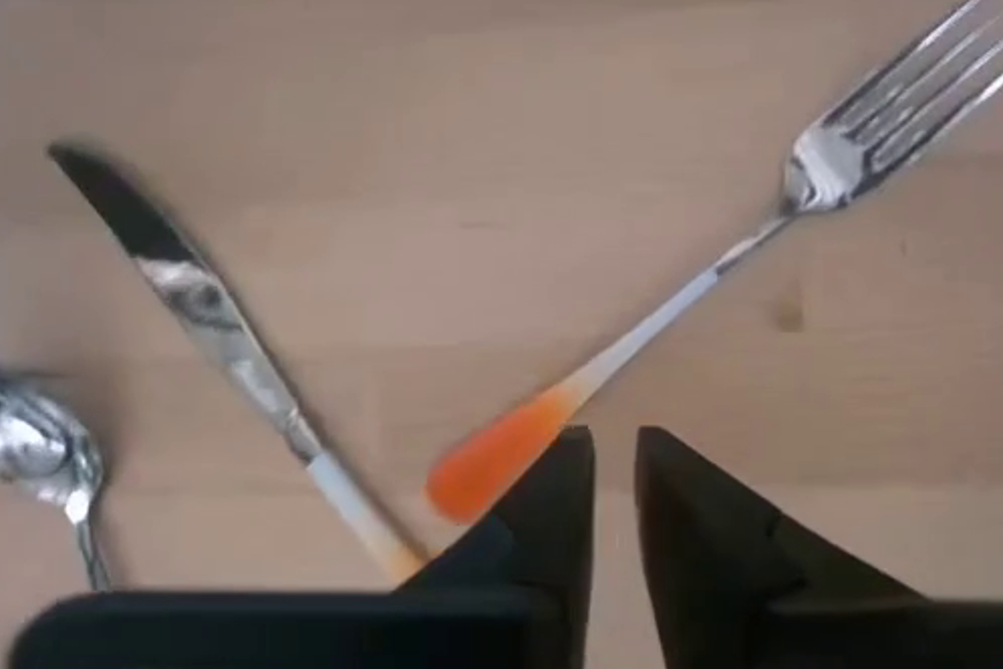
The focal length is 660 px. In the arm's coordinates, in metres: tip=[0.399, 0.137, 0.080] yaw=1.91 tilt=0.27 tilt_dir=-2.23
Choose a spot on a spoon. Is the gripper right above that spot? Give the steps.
Spoon: at (7, 428)
Spot straight below the gripper: (632, 371)
Offset right in the image ≈ -0.186 m
Offset up in the image ≈ -0.020 m
Image right, in the arm's axes = (cos(yaw), sin(yaw)) = (cos(1.91), sin(1.91)) = (-0.333, 0.943)
Image up, in the arm's axes = (-sin(yaw), cos(yaw)) = (-0.943, -0.333)
Move = offset right × image right + offset up × image up = -0.186 × (-0.333, 0.943) + (-0.020) × (-0.943, -0.333) = (0.081, -0.169) m
Target = tip + move = (0.399, 0.137) + (0.081, -0.169) = (0.480, -0.032) m
Length of the move = √(0.081² + (-0.169)²) = 0.187 m
Lined up (within 0.02 m)? 0.187 ≥ 0.02, so no
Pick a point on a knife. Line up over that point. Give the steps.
Knife: at (182, 279)
Spot straight below the gripper: (632, 371)
Offset right in the image ≈ -0.137 m
Offset up in the image ≈ 0.024 m
Image right, in the arm's axes = (cos(yaw), sin(yaw)) = (cos(1.91), sin(1.91)) = (-0.333, 0.943)
Image up, in the arm's axes = (-sin(yaw), cos(yaw)) = (-0.943, -0.333)
Move = offset right × image right + offset up × image up = -0.137 × (-0.333, 0.943) + 0.024 × (-0.943, -0.333) = (0.023, -0.137) m
Target = tip + move = (0.399, 0.137) + (0.023, -0.137) = (0.422, 0.000) m
Length of the move = √(0.023² + (-0.137)²) = 0.139 m
Lined up before the move (within 0.02 m)? 0.139 ≥ 0.02, so no
